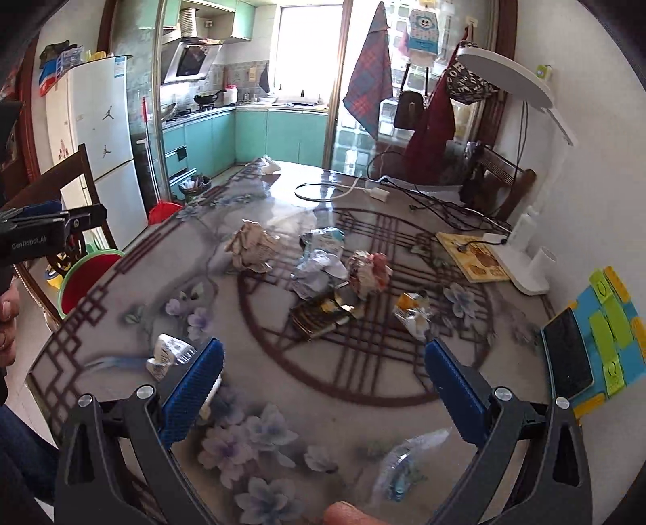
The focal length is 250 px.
The distance from pixel 149,324 to the yellow booklet near 472,258 is 58.9 centimetres.
Between pixel 294,144 and pixel 284,375, the distance is 273.4 centimetres.
Of pixel 196,296 and the yellow booklet near 472,258, the one nearer the lens is pixel 196,296.
The depth of pixel 284,375 is 25.6 centimetres.
The estimated distance from pixel 335,86 to pixel 264,370 is 118.9 centimetres.
The vector from pixel 196,296 to pixel 491,334 has a length of 45.5 centimetres.
